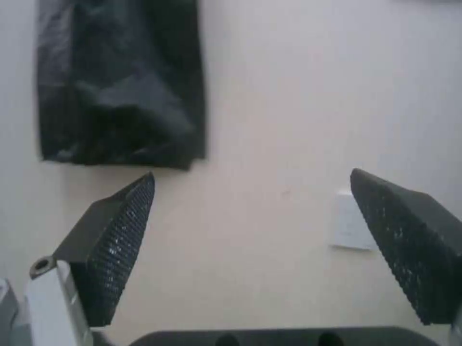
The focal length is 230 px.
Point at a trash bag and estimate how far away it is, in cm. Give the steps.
Pixel: (121, 77)
Edge pixels: (36, 84), (203, 84)
Apparent span = 203 - 36 = 167 px
Physical span ≈ 28.3 cm
Distance = focal length · physical span / apparent span = 230 · 28.3 / 167 = 39.0 cm
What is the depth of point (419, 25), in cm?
40.8
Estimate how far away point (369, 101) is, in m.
0.438
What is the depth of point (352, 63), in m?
0.425
